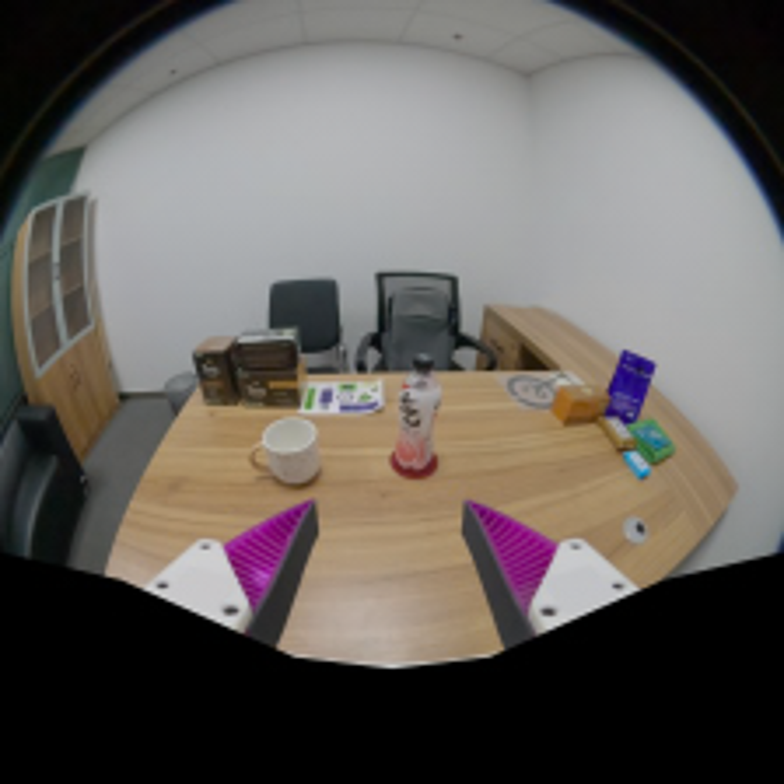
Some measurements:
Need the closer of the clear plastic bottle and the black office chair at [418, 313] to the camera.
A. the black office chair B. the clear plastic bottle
B. the clear plastic bottle
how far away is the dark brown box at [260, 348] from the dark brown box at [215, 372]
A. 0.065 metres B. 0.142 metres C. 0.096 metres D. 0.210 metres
B. 0.142 metres
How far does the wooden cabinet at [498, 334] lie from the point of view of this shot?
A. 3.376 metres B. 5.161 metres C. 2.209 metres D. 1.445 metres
D. 1.445 metres
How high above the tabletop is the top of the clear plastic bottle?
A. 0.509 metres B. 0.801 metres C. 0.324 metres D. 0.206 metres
D. 0.206 metres
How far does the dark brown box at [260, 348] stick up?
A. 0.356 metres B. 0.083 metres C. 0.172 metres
C. 0.172 metres
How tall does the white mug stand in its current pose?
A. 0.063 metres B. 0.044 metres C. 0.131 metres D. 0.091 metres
D. 0.091 metres
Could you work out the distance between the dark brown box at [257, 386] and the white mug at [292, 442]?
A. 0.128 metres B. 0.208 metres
B. 0.208 metres
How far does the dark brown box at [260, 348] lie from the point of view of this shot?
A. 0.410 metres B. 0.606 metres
B. 0.606 metres
